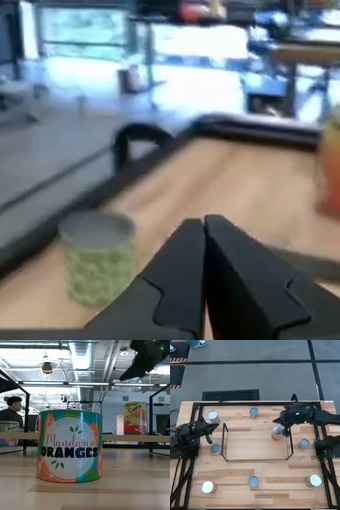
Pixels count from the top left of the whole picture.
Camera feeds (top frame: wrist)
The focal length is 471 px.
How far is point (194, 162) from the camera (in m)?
0.71
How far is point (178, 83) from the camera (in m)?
4.62
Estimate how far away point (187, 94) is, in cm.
429.7
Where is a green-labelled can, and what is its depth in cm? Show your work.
Pixel: (99, 253)
Edge pixels: (66, 264), (133, 253)
Size in pixels = √((133 − 66)² + (264 − 253)²) = 68 px
Actual size ≈ 5.7 cm
Depth = focal length × actual size / size in pixels = 471 × 5.7 / 68 = 39.5 cm
